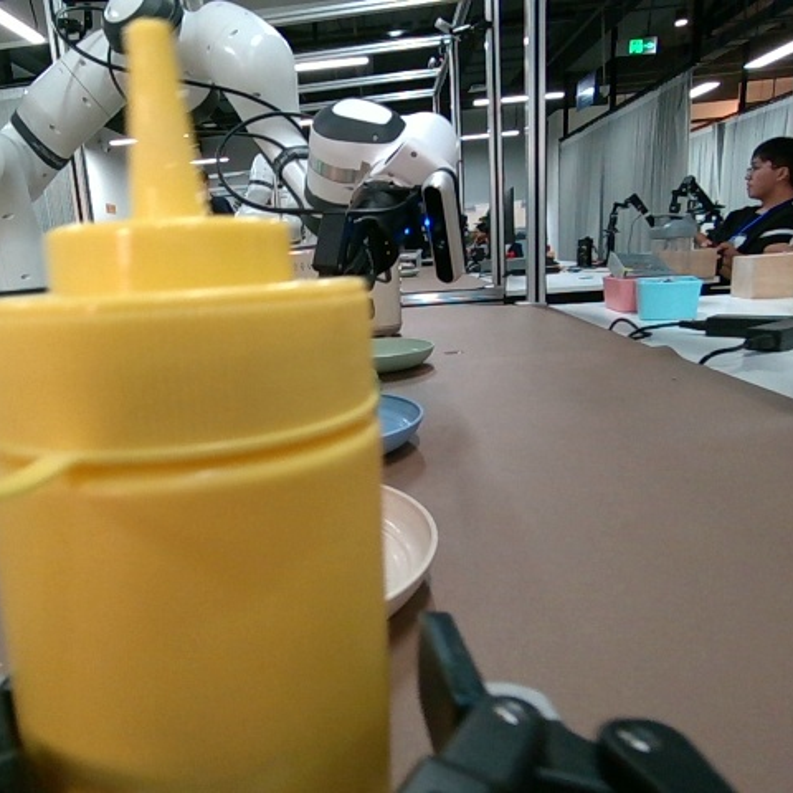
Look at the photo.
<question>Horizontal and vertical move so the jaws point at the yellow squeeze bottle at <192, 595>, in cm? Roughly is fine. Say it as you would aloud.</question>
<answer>Zero centimetres left, five centimetres up.</answer>
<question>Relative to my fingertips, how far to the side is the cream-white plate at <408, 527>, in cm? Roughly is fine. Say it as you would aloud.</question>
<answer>Seven centimetres right.</answer>
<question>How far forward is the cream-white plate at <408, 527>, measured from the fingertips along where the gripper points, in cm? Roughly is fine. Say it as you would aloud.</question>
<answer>Nineteen centimetres.</answer>
